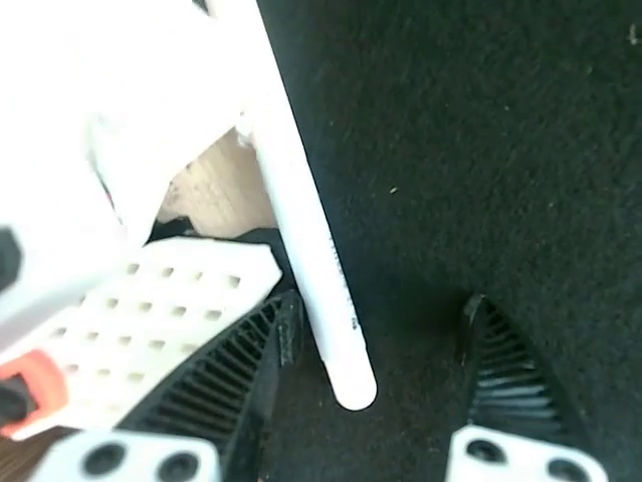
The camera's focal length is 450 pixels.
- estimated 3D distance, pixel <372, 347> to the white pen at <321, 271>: 2.9 cm.
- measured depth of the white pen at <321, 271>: 12.9 cm.
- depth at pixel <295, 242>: 13.0 cm.
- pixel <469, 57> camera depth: 12.4 cm.
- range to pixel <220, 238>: 13.6 cm.
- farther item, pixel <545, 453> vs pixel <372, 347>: Pixel <372, 347>.
